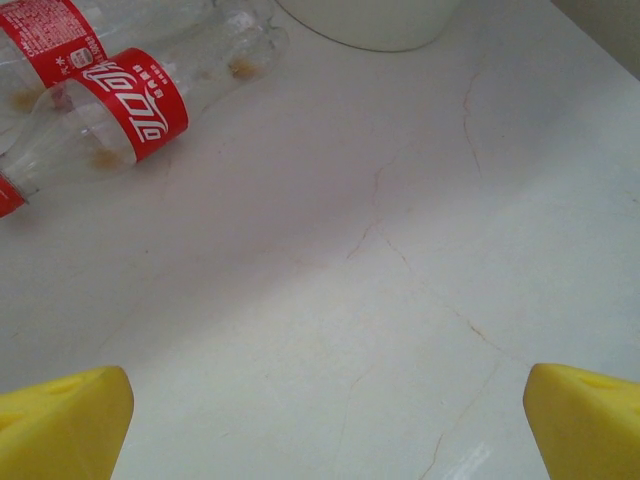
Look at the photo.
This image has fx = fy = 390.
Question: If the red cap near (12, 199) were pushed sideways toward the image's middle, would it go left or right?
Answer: Right

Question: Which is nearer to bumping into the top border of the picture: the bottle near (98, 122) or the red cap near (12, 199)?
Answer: The bottle

